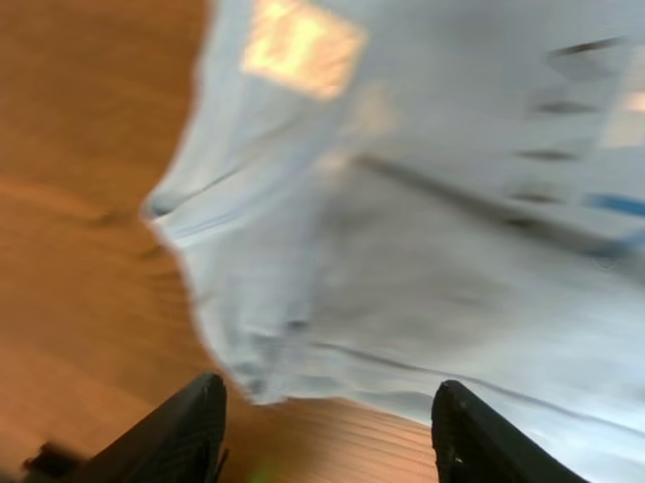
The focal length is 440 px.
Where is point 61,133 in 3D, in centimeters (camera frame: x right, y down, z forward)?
(-12.8, -5.3, 21.6)

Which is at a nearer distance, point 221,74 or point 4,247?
point 221,74

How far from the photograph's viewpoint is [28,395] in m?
0.304

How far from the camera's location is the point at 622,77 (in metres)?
0.134

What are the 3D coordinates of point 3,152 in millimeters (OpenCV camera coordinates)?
(-169, -47, 233)

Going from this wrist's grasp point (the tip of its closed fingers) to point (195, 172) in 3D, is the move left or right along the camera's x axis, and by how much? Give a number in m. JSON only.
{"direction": "left", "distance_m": 0.058}

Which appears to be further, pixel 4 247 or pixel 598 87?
pixel 4 247

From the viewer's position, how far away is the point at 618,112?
0.138 meters

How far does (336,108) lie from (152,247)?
119 mm

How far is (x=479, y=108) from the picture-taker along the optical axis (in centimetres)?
15.1

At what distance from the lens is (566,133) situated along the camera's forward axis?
145 mm

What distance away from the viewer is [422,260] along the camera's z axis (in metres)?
0.177

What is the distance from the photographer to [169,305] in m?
0.232

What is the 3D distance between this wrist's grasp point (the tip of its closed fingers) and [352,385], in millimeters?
121

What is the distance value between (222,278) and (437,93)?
0.129m

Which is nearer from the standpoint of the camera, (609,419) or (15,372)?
(609,419)

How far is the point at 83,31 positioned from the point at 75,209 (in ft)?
0.289

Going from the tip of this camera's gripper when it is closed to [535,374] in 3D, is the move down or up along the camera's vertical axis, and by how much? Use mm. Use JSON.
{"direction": "down", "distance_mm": 20}

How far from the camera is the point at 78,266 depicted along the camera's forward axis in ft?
0.800

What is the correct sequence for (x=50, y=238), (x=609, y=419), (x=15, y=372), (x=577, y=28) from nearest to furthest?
(x=577, y=28)
(x=609, y=419)
(x=50, y=238)
(x=15, y=372)

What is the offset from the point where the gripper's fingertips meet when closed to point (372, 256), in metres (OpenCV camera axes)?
(0.020, -0.027, 0.089)

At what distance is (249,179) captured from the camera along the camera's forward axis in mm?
190

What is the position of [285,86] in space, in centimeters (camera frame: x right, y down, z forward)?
(-1.4, -6.0, 17.0)

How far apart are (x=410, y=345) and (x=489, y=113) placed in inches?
4.00

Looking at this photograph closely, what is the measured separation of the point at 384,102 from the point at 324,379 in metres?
0.132

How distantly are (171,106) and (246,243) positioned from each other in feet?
0.224

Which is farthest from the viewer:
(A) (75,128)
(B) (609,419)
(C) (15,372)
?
(C) (15,372)
